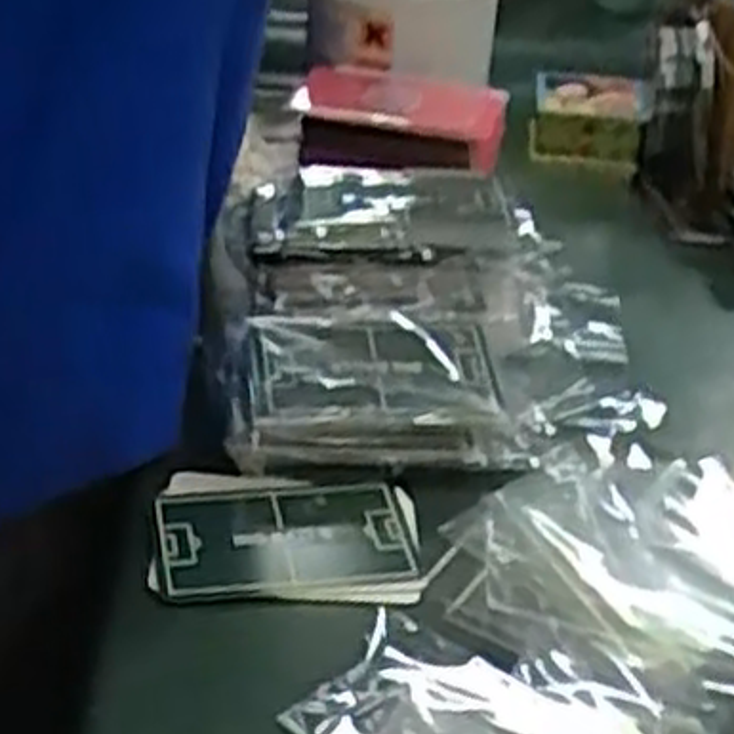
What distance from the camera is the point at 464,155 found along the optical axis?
616mm

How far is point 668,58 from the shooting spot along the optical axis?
70.3 centimetres

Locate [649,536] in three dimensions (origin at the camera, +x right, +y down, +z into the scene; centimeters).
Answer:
(9.5, 5.8, 46.9)

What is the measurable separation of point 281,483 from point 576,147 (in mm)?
329

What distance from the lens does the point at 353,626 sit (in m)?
0.410

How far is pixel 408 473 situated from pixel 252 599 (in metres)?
0.080

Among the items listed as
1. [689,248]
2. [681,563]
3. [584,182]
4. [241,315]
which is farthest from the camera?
[584,182]

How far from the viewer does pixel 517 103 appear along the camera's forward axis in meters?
0.771

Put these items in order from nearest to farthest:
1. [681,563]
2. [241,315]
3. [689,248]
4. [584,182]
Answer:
[681,563], [241,315], [689,248], [584,182]

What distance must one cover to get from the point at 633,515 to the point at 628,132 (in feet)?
1.007

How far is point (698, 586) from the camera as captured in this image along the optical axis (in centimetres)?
45.0

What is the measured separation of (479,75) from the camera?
0.736 m

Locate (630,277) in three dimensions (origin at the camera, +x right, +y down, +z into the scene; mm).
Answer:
(118, -40, 631)

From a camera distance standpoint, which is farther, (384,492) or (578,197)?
(578,197)

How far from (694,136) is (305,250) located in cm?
25.8

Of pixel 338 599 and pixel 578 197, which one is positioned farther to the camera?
pixel 578 197

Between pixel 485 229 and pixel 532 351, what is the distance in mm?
52

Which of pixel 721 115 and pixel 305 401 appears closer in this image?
pixel 305 401

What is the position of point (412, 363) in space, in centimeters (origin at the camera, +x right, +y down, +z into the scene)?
(1.6, -0.1, 49.8)

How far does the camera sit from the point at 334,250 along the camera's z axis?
0.538 meters

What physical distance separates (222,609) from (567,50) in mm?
527

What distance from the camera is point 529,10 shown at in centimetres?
83.3

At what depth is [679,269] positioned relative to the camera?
64.3 cm
